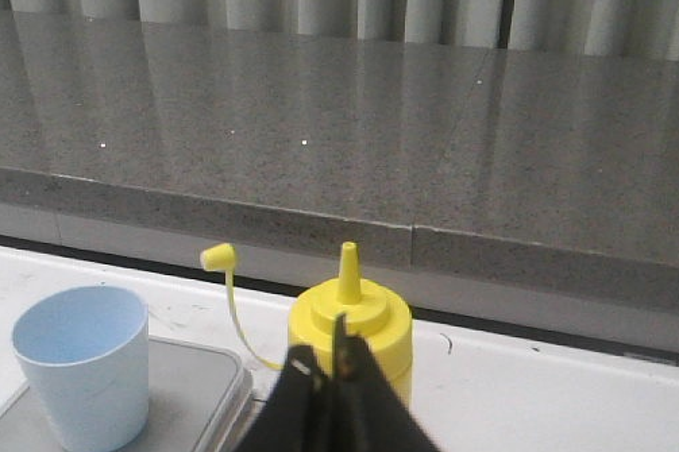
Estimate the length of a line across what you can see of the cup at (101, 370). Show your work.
Real span ≈ 6.8 cm
Edges: (24, 372), (148, 370)
Span in the image = √((148 − 24)² + (372 − 370)²) = 124 px
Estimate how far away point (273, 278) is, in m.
0.623
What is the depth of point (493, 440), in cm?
46.9
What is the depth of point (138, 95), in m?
0.860
